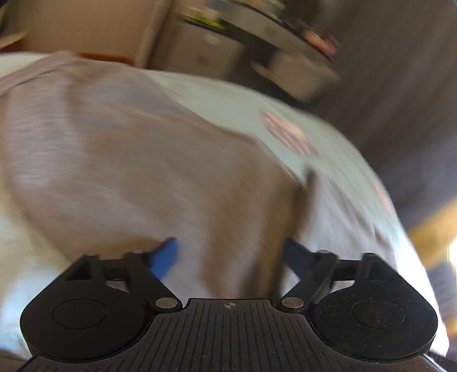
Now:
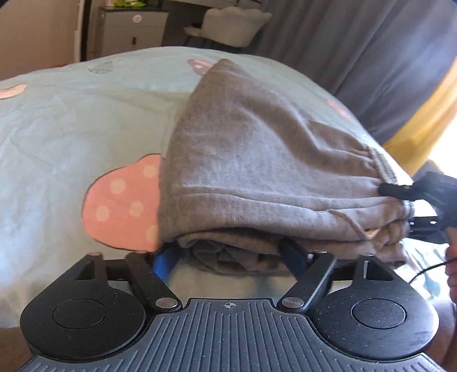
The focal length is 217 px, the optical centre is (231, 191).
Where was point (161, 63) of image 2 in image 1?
[241, 106]
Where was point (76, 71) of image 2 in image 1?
[160, 82]
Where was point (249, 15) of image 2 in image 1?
[318, 71]
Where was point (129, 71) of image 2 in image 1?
[212, 105]
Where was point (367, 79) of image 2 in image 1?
[409, 164]
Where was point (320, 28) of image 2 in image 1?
[379, 102]
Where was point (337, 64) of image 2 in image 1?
[385, 142]
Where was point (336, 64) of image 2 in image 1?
[384, 142]
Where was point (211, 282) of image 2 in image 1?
hidden
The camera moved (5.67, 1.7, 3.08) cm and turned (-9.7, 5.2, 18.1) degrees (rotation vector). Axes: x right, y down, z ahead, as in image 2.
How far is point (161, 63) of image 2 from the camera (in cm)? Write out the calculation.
In image 1: (241, 106)
Lens distortion: too large to triangulate
Depth: about 35.9 cm
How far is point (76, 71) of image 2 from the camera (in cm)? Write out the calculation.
In image 1: (160, 82)
Lens distortion: too large to triangulate
Depth: about 27.7 cm
